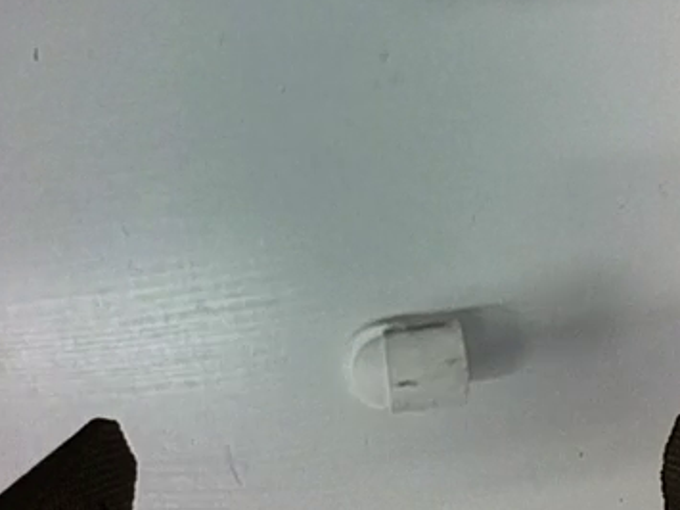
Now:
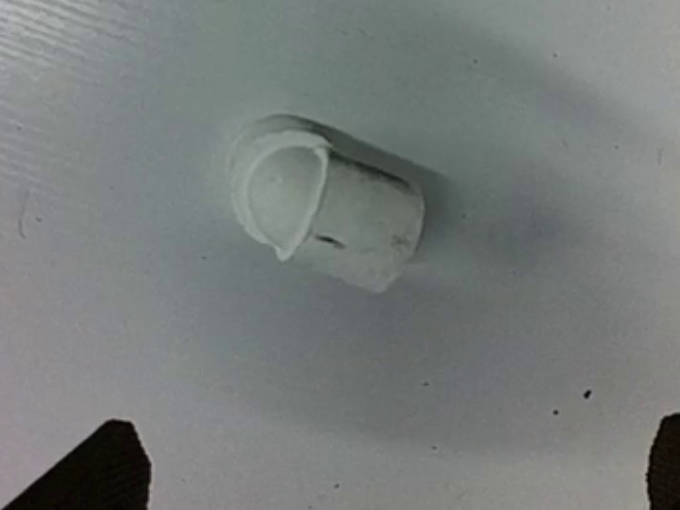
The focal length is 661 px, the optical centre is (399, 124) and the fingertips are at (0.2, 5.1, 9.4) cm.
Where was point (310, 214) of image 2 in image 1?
[386, 374]
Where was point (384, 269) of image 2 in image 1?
[455, 383]
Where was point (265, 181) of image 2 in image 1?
[360, 368]
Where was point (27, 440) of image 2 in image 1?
out of view
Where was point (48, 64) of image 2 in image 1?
[204, 367]
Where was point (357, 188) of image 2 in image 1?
[407, 343]
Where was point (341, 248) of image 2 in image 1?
[417, 384]
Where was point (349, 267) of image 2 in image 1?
[433, 393]
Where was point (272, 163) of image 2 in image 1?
[361, 356]
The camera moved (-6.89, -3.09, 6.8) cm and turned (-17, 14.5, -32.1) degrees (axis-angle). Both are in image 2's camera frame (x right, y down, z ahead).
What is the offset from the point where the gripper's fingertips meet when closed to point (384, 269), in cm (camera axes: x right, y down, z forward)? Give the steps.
Match in image 1: (455, 383)
Lens distortion: noticeable, but triangulation still works here
Corrected for the turn = (455, 383) rotated by (17, -14.5, 32.1) degrees = (206, 133)
Shift in x = 206 - 384 = -178 px
Pixels from centre = 206 - 399 = -193 px
Depth = (focal length * move right - pixels from centre * move ahead) / shift = (661 * (-6.89) - (-193) * 6.8) / (-178) = (-4554.29 - (-1312.4)) / (-178) = -3241.89 / (-178) = 18.2 cm
Right of the camera = (x - centre x) * depth / focal length = (384 - 399) * 18.2 / 661 = -0.4 cm
Down from the camera = (y - centre y) * depth / focal length = (269 - 124) * 18.2 / 661 = 4.0 cm
Offset = (right, down, depth) - fingertips = (-0.4, 4.0, 18.2) - (0.2, 5.1, 9.4) = (-0.6, -1.1, 8.8) cm
Would closing now pinch that exact spot? no
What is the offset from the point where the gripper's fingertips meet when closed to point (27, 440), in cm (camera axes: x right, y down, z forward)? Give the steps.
Match in image 1: out of view, so can't triangulate
Estimated depth: about 20.3 cm
Right of the camera: about -14.1 cm
Down from the camera: about 11.9 cm
Offset = (right, down, depth) - fingertips = (-14.1, 11.9, 20.3) - (0.2, 5.1, 9.4) = (-14.3, 6.8, 10.9) cm
Would closing now pinch that exact spot? no
